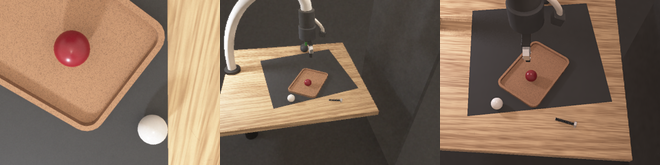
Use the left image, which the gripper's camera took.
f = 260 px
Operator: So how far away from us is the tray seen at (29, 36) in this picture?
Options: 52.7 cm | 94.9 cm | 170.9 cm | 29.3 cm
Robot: 29.3 cm
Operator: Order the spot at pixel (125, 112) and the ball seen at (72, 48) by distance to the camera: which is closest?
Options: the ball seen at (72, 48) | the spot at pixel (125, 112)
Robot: the ball seen at (72, 48)
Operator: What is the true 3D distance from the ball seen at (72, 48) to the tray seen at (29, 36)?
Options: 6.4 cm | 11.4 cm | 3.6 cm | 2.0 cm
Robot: 6.4 cm
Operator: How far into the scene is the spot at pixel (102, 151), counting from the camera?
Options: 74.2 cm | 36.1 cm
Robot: 36.1 cm
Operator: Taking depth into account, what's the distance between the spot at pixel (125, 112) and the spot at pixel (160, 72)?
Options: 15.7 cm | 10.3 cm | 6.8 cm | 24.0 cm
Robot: 6.8 cm
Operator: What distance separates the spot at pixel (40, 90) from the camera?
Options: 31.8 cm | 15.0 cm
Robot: 31.8 cm
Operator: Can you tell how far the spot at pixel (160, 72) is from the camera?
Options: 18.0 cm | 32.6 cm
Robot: 32.6 cm
